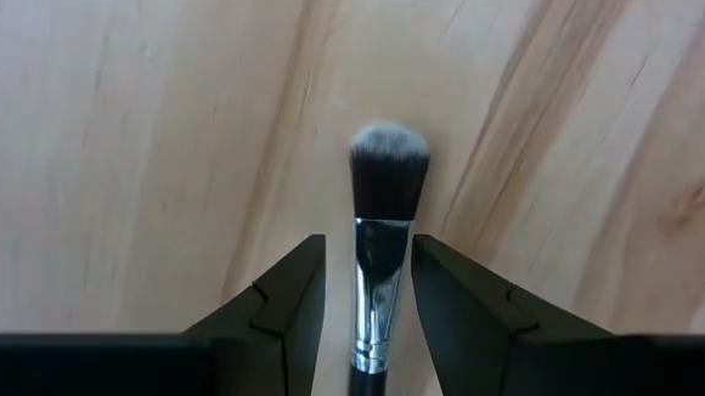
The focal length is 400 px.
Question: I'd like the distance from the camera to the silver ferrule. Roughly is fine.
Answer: It's roughly 4 inches from the lens.

